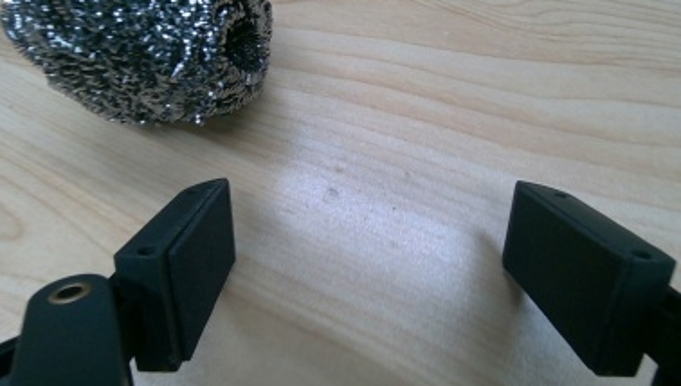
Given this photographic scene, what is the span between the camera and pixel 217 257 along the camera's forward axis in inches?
3.20

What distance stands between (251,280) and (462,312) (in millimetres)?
55

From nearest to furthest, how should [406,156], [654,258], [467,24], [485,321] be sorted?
[654,258] < [485,321] < [406,156] < [467,24]

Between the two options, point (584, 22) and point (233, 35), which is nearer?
point (233, 35)

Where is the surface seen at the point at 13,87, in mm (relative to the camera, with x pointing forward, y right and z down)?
(130, -111, -36)

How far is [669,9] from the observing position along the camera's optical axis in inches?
5.90

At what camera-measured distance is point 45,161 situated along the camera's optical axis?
0.385ft

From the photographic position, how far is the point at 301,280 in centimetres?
10.3

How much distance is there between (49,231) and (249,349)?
6.6cm

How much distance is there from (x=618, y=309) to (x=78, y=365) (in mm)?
78

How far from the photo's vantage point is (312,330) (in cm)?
9.7

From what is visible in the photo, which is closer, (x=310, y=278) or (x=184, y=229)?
(x=184, y=229)

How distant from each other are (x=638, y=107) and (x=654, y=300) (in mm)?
95

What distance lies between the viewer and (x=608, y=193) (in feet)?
0.38

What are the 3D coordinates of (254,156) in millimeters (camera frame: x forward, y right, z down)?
(119, -26, -11)

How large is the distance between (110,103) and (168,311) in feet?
0.20

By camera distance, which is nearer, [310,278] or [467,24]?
[310,278]

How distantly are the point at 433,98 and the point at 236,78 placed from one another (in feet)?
0.21

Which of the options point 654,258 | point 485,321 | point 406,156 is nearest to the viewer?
point 654,258

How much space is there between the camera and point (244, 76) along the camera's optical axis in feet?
0.34

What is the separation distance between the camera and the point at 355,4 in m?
0.15

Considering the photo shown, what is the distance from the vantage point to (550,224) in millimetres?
78

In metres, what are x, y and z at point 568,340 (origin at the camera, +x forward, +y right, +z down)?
(0.073, 0.042, 0.027)
